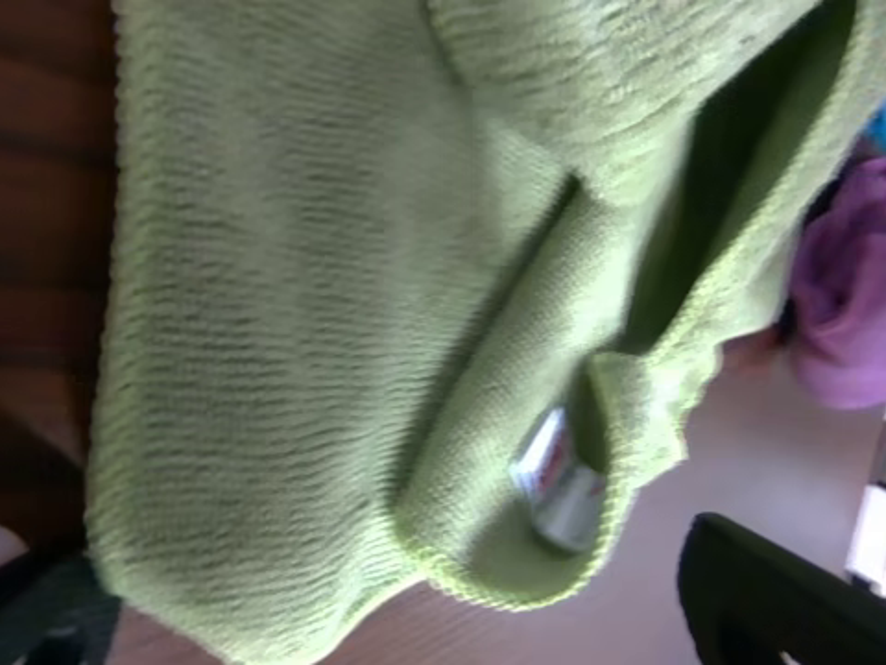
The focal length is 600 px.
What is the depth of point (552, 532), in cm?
14.3
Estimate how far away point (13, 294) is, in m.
0.08
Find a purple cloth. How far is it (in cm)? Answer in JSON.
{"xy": [883, 279], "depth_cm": 21.6}
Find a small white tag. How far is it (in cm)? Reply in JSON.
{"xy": [562, 486], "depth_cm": 14.9}
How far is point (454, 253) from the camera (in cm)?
13.4
